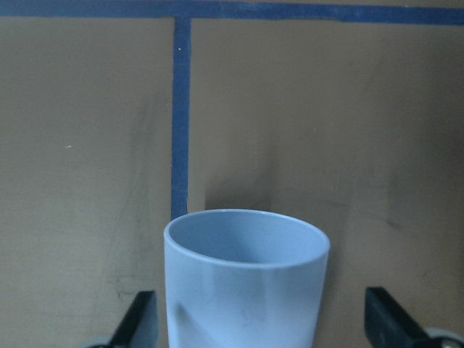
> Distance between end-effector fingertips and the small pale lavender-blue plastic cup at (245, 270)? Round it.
4cm.
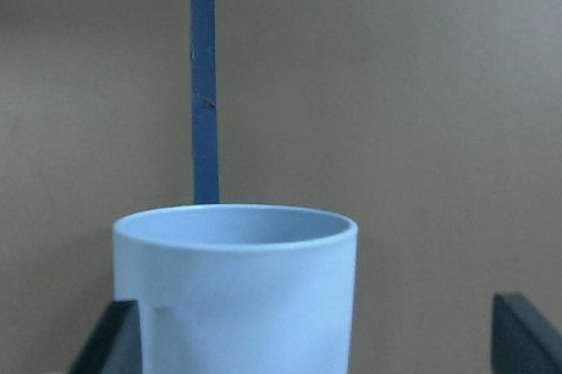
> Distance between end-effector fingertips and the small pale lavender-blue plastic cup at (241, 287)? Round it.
3cm.
